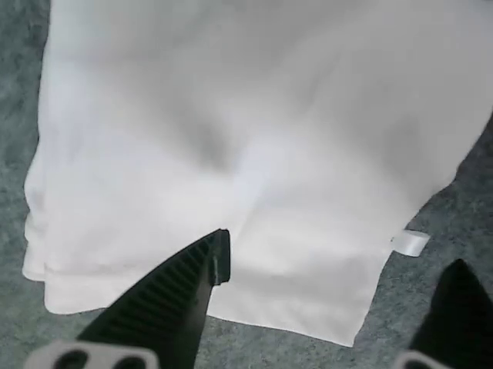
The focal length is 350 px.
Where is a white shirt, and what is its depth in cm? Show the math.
Pixel: (230, 115)
Edges: (28, 173), (455, 173)
Apparent size = 455 - 28 = 427 px
Real size: about 19.4 cm
Distance from the camera = focal length * real size / apparent size = 350 * 19.4 / 427 = 15.9 cm
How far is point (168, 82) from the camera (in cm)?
14.1
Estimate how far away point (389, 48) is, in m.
0.14
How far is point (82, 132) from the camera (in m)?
0.15
